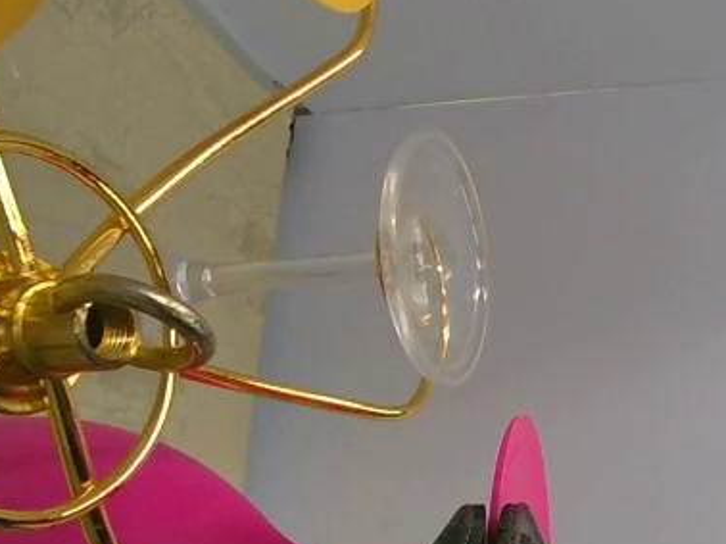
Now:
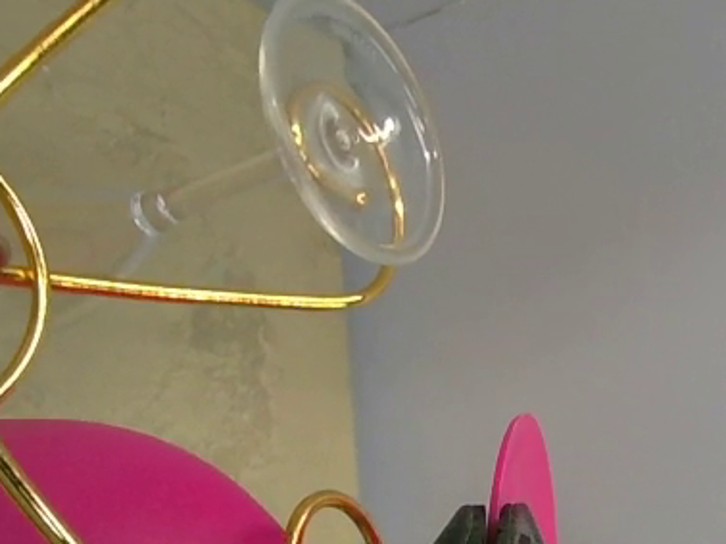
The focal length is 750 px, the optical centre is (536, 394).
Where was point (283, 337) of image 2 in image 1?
[187, 390]
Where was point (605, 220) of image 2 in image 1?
[531, 340]
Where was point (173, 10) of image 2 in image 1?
[155, 50]
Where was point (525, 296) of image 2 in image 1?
[439, 397]
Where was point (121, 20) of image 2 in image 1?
[103, 47]
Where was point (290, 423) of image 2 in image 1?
hidden
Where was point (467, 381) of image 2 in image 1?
[364, 468]
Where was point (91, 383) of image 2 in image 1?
out of view
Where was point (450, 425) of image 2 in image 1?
[337, 510]
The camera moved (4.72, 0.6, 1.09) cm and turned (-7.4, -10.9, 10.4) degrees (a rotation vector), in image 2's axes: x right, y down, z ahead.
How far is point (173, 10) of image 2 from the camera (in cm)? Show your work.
Match in image 1: (155, 50)
Lens distortion: small
Corrected for the turn = (155, 50) rotated by (7.4, 10.9, -10.4) degrees = (241, 23)
Disparity in x = 241 - 173 = 68 px
Pixels from centre = 241 - 536 = -295 px
Depth = (focal length × move right - pixels from centre × move ahead) / disparity = (750 × 4.72 - (-295) × 1.09) / 68 = (3540 - (-321.55)) / 68 = 3861.55 / 68 = 56.8 cm
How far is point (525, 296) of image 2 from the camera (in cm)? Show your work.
Match in image 1: (439, 397)
Lens distortion: small
Corrected for the turn = (439, 397) rotated by (7.4, 10.9, -10.4) degrees = (575, 305)
Disparity in x = 575 - 525 = 50 px
Pixels from centre = 575 - 536 = 39 px
Depth = (focal length × move right - pixels from centre × move ahead) / disparity = (750 × 4.72 - 39 × 1.09) / 50 = (3540 - 42.51) / 50 = 3497.49 / 50 = 69.9 cm
